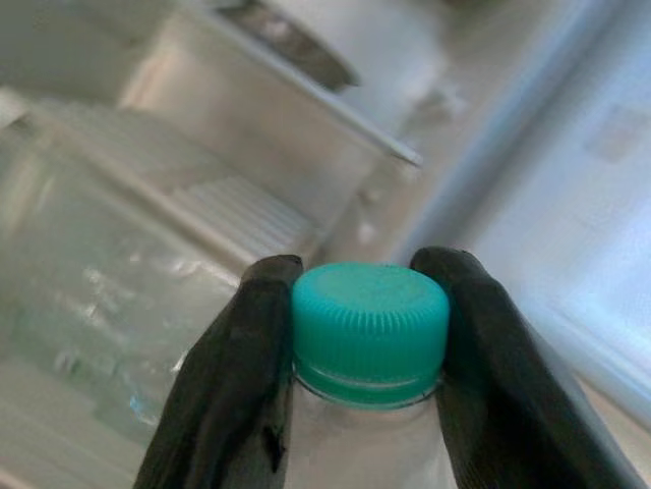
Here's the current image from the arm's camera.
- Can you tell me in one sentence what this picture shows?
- Two dark gripper fingers are holding a clear bottle by its teal cap, with a blurry, pale background behind it.
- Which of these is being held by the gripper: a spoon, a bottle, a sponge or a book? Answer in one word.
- Bottle
- Of the surface at column 112, row 303 and the surface at column 502, row 326, is the latter farther from the camera?
- No.
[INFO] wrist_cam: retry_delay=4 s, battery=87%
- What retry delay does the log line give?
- The retry delay is 4 s.
- Roughly how far is the surface at column 271, row 337 from the teal-capped bottle at column 370, row 318 in the actual scene?
- Around 0.7 inches.
- What distance separates the teal-capped bottle at column 370, row 318 from the camera?
- Around 2.7 inches.
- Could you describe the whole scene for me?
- A bottle with a ridged teal screw cap is held between two black gripper fingers in the foreground. Behind it, the view is blurred and tilted, with pale grey and beige surfaces, a ribbed panel and a bluish-white surface on the right. Something clear and shiny is on the left.
